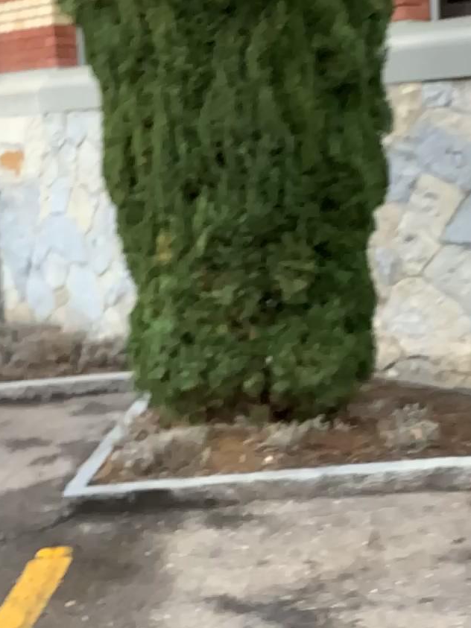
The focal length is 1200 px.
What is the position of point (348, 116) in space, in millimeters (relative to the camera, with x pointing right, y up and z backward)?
(451, 790, -4742)

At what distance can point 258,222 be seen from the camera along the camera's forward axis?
183 inches

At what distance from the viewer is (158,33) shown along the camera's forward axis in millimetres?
4568

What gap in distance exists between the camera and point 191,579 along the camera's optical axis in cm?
386

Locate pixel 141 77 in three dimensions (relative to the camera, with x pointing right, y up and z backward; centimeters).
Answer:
(-37, 93, -469)

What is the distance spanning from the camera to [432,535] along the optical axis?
4029mm

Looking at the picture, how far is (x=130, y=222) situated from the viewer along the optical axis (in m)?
4.91

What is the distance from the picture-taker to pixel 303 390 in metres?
4.88

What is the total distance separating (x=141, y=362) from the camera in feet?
16.3

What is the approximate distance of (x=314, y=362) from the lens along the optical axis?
15.8ft

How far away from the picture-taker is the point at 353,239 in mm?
4841

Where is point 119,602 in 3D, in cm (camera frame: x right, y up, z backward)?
(-35, -88, -374)
